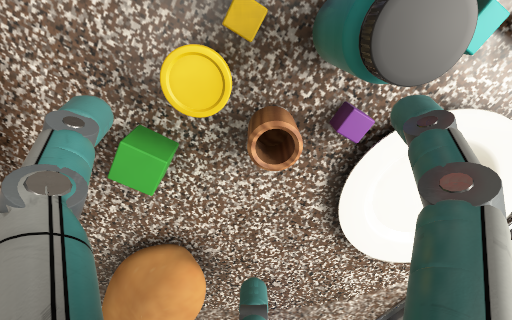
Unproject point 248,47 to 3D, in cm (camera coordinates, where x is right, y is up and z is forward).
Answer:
(-0.8, 11.4, 25.6)

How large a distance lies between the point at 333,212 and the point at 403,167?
0.354ft

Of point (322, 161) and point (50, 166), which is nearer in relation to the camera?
point (50, 166)

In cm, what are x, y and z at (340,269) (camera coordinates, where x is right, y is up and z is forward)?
(13.9, -18.1, 41.7)

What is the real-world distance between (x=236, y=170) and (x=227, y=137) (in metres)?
0.047

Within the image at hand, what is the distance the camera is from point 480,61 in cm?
26.6

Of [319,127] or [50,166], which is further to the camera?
[319,127]

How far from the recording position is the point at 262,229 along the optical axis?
1.223ft

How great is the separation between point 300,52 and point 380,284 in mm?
408

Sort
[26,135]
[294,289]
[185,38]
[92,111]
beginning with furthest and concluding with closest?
[294,289] > [26,135] > [185,38] > [92,111]

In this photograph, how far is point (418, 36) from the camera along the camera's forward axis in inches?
5.34

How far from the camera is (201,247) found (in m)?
0.388

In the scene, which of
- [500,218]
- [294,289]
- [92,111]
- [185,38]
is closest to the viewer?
[500,218]

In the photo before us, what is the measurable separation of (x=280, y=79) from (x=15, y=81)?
11.11 inches

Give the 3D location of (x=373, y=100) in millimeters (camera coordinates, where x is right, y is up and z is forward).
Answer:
(132, 67, 284)

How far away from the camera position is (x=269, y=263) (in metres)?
0.408

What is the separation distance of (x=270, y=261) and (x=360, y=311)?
221 millimetres

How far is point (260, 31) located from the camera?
0.819 feet

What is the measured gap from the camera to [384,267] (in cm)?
41.6

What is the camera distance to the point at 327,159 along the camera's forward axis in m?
0.319

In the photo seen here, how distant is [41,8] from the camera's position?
238 millimetres

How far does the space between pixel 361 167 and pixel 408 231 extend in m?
0.152

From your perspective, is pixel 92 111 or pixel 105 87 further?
pixel 105 87
